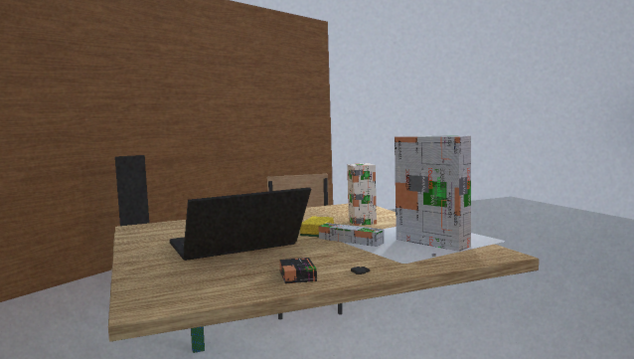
**Question:** Report the depth value at the spot at (224, 269). A rough figure will do.
**Answer:** Along the camera's viewing axis, the spot at (224, 269) is 1141 millimetres out.

**Question:** How far back from the lens is the laptop at pixel (241, 223)? A rough figure will do.
**Answer:** The image puts the laptop at pixel (241, 223) at a depth of 1213 millimetres.

**Question:** I'd like the distance from the camera to the box at pixel (297, 270). A rough figure will do.
**Answer:** The camera's distance to the box at pixel (297, 270) comes out to 1030 millimetres.

**Question:** What's the distance from my viewpoint to the spot at (380, 244)? A rough figure will do.
**Answer:** The depth of the spot at (380, 244) is 1315 millimetres.

**Question:** How far is the spot at (447, 265) from where the picture was taken? A rough figure will do.
**Answer:** The depth at the spot at (447, 265) is 1134 millimetres.

